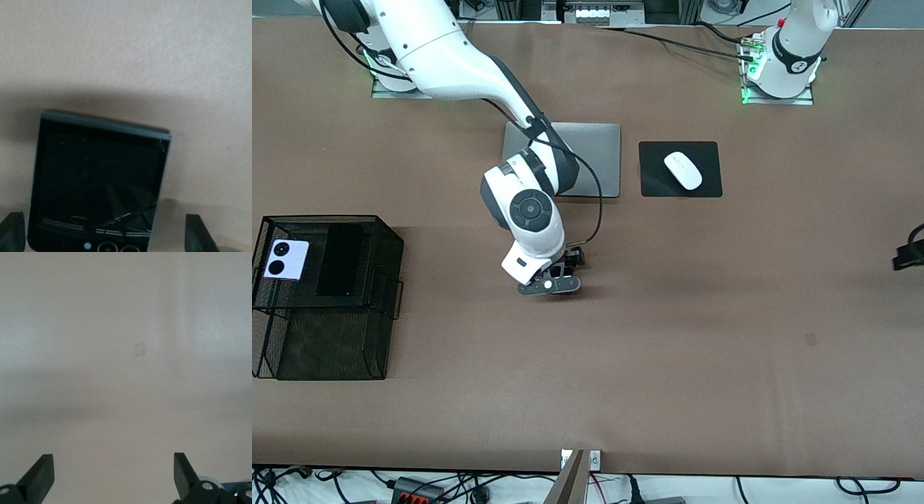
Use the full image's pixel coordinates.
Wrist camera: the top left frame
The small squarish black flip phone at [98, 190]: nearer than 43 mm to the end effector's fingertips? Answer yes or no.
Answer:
Yes
